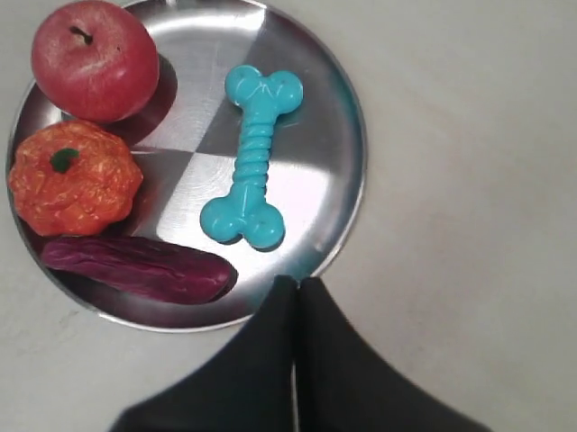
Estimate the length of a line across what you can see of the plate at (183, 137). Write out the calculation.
Real size ≈ 25.6 cm
Opposite edges: (122, 323), (293, 20)
Size in pixels = √((293 - 122)² + (323 - 20)²) = 348 px
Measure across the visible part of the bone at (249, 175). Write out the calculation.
Real size ≈ 11.8 cm
Opposite edges: (240, 235), (266, 77)
Size in pixels = √((266 - 240)² + (235 - 77)²) = 160 px
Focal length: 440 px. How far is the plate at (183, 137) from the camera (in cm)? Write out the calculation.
Distance from the camera = focal length · real size / size in pixels = 440 · 25.6 / 348 = 32.4 cm
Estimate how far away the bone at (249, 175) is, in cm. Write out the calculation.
Distance from the camera = focal length · real size / size in pixels = 440 · 11.8 / 160 = 32.5 cm
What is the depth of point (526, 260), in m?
0.329
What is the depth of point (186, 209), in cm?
33.1
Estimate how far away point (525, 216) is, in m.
0.335
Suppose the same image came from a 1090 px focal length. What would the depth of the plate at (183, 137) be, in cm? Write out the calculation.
Distance from the camera = focal length · real size / size in pixels = 1090 · 25.6 / 348 = 80.2 cm
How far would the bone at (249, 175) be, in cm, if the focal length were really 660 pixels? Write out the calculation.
Distance from the camera = focal length · real size / size in pixels = 660 · 11.8 / 160 = 48.7 cm
